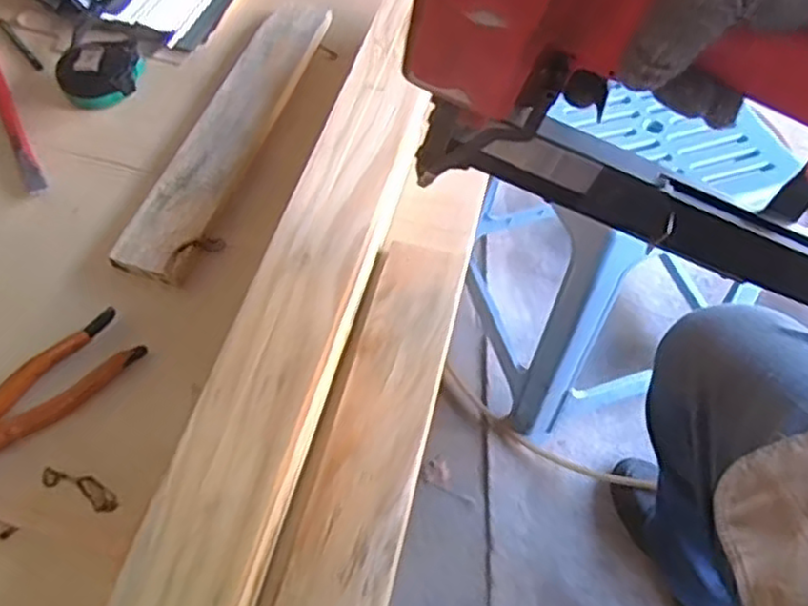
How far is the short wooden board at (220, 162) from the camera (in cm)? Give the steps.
Opposite edges: (316, 8), (138, 274)
Physical span ≈ 28.8 cm
Span in pixels = √((316 − 138)² + (274 − 8)²) = 320 px
Focal length ≈ 690 px
Depth = focal length × physical span ÷ span in pixels = 690 × 28.8 ÷ 320 = 62.1 cm
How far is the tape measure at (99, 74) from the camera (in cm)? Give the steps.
Opposite edges: (54, 70), (143, 70)
Physical span ≈ 8.3 cm
Span in pixels = 143 − 54 = 89 px
Depth = focal length × physical span ÷ span in pixels = 690 × 8.3 ÷ 89 = 64.3 cm
